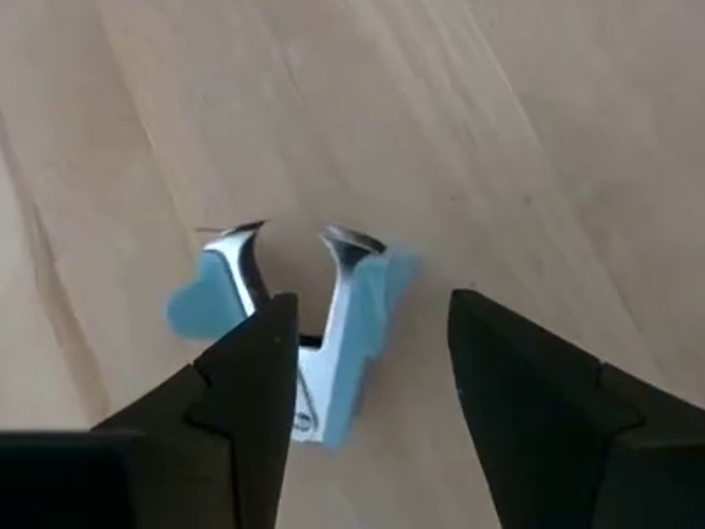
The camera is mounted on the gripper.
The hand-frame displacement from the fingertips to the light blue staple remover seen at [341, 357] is 0.5 centimeters left, 1.6 centimeters down and 0.9 centimeters forward.
